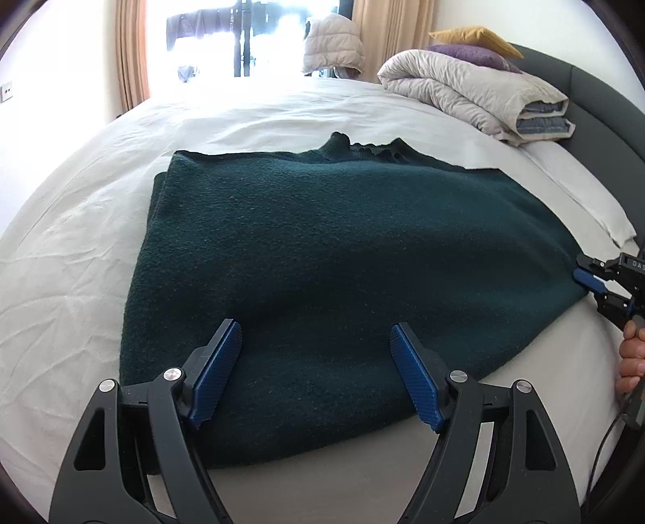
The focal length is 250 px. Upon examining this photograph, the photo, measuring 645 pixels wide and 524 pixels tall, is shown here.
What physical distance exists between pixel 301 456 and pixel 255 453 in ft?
0.07

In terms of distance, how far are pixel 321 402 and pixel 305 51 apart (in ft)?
7.19

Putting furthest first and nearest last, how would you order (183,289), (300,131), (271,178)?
1. (300,131)
2. (271,178)
3. (183,289)

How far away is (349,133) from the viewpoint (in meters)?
0.35

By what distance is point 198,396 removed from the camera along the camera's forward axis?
0.206 ft

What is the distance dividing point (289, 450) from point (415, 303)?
0.09m

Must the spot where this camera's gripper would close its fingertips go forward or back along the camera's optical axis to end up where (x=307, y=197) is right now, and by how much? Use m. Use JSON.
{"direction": "forward", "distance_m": 0.024}

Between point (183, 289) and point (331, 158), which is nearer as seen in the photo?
point (183, 289)

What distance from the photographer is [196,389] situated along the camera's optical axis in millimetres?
64

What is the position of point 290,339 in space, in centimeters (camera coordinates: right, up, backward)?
(-1.1, -3.5, -10.3)

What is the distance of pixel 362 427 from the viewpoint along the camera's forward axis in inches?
3.17

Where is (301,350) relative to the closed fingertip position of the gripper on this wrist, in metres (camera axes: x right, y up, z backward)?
(-0.006, -0.004, 0.030)

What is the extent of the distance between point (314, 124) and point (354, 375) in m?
0.38

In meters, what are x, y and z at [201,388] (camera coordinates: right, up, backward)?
(-0.037, -0.042, -0.066)

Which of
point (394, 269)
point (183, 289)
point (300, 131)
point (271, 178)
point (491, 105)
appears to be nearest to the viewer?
point (183, 289)

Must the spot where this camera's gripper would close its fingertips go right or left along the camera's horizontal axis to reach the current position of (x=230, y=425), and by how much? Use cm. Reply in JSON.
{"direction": "left", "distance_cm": 3.1}

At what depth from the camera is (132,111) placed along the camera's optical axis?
46.9cm

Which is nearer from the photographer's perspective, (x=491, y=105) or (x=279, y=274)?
(x=279, y=274)

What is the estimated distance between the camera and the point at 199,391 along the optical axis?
65 millimetres

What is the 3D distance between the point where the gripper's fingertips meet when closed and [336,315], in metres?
0.02

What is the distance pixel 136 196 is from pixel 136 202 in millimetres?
11

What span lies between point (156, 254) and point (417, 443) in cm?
15.8

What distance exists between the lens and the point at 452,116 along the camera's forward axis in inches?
33.43

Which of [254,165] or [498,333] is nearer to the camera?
[498,333]

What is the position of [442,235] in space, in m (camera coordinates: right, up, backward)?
(0.084, 0.016, -0.150)

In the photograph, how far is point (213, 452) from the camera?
0.214ft

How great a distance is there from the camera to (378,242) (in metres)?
0.14
